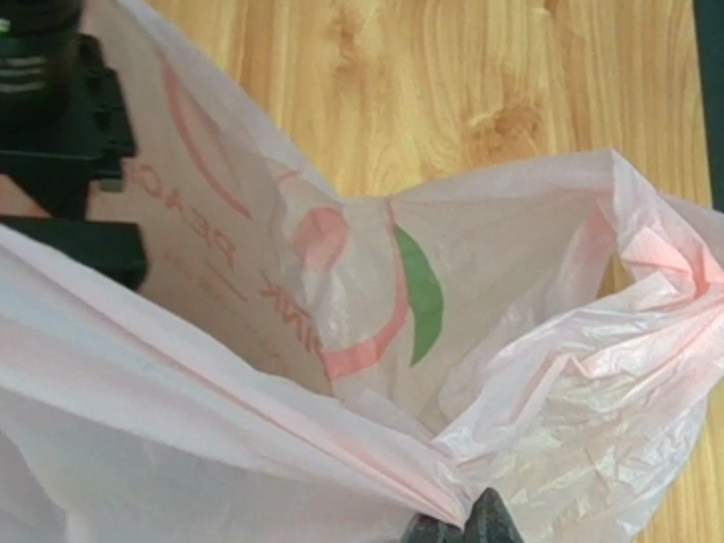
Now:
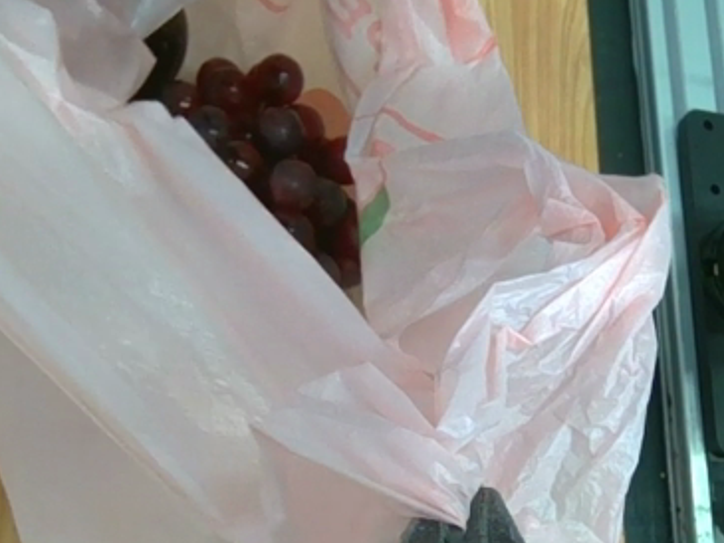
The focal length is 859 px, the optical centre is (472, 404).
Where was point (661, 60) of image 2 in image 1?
out of view
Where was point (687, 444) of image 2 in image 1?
out of view
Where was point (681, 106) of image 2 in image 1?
out of view
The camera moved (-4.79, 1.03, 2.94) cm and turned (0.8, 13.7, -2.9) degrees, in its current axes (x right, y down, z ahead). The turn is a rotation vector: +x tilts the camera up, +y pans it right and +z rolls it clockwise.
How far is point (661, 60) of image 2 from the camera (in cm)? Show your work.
Match in image 1: out of view, so can't triangulate
Depth ≈ 49.9 cm
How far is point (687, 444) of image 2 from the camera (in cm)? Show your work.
Match in image 1: out of view, so can't triangulate
Depth ≈ 44.2 cm
